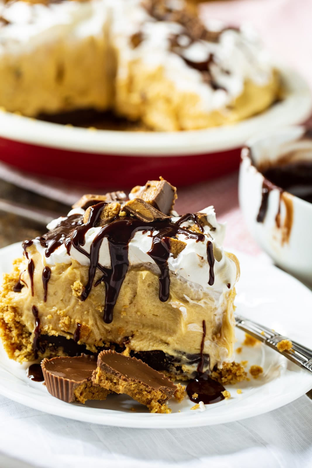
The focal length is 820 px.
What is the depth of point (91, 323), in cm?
39.1
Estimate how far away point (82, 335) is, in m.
0.39
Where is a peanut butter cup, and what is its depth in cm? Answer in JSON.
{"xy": [134, 380], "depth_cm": 35.9}
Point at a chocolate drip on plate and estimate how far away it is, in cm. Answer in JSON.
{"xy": [204, 382], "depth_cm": 39.2}
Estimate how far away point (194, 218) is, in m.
0.40
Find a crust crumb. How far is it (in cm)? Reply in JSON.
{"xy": [229, 373], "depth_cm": 39.0}
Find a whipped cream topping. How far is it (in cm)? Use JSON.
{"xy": [142, 244], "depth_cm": 37.7}
